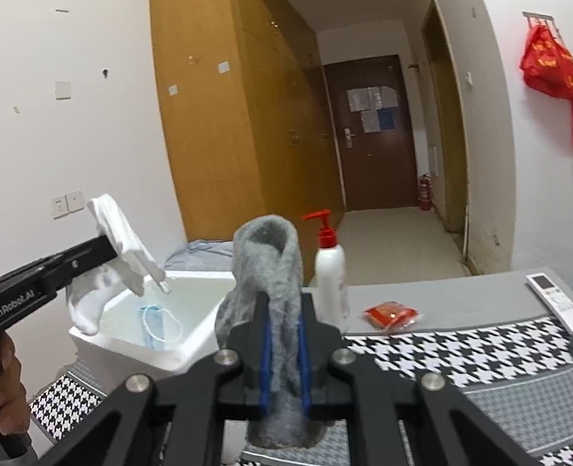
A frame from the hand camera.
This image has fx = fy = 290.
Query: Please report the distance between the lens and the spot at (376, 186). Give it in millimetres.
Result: around 3728 millimetres
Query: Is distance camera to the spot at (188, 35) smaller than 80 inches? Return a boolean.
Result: true
